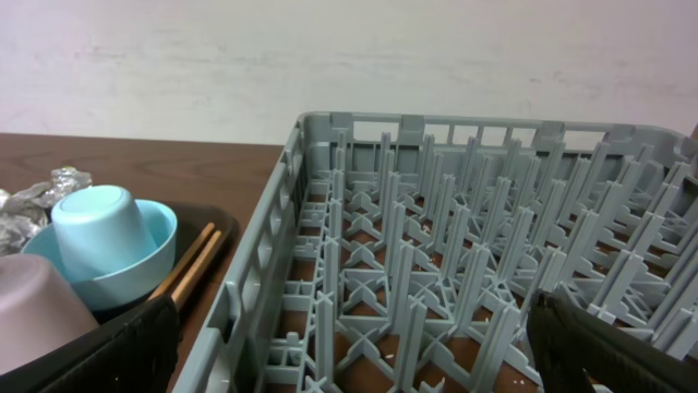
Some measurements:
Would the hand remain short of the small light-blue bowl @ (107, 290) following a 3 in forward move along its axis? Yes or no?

yes

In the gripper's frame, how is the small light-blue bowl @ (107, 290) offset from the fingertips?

7.6 in to the left, 4.5 in down, 5.9 in forward

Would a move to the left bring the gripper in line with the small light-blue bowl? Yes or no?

yes

